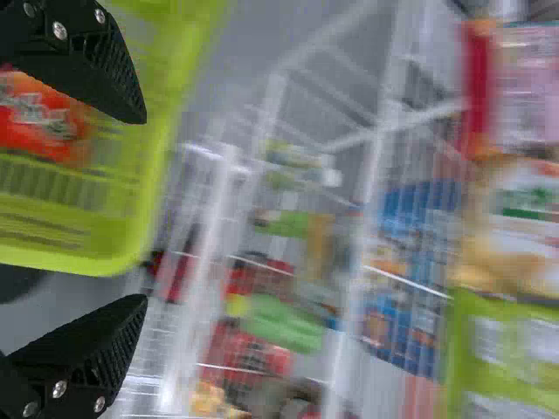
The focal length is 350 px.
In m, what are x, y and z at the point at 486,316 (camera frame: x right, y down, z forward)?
(0.208, 0.112, 0.351)

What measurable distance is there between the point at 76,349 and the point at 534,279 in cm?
40.5

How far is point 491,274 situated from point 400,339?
134 mm

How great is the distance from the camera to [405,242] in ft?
1.593

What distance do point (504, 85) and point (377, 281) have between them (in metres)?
0.295

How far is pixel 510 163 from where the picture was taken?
0.387 metres

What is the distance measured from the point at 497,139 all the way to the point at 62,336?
0.448 meters

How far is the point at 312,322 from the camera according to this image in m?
0.538

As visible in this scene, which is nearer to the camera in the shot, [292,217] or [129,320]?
[129,320]

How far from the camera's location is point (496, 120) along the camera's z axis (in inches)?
15.89

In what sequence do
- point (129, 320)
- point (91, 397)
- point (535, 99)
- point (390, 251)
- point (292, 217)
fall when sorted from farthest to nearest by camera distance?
point (292, 217) → point (390, 251) → point (535, 99) → point (129, 320) → point (91, 397)

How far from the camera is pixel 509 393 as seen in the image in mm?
323

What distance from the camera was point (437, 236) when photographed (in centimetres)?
45.2

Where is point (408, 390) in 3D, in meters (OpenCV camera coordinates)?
(0.151, 0.223, 0.413)

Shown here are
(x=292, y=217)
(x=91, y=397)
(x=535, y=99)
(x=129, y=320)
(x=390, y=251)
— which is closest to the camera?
(x=91, y=397)

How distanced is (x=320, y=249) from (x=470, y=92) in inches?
12.08

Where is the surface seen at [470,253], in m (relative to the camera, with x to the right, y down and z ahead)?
(0.212, 0.052, 0.387)

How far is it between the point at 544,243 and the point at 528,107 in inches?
6.11

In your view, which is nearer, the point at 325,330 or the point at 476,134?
the point at 476,134

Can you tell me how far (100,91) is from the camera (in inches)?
4.62

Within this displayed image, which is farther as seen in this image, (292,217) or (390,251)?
(292,217)

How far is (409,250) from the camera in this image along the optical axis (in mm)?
478

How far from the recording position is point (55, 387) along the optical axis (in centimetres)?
9.0
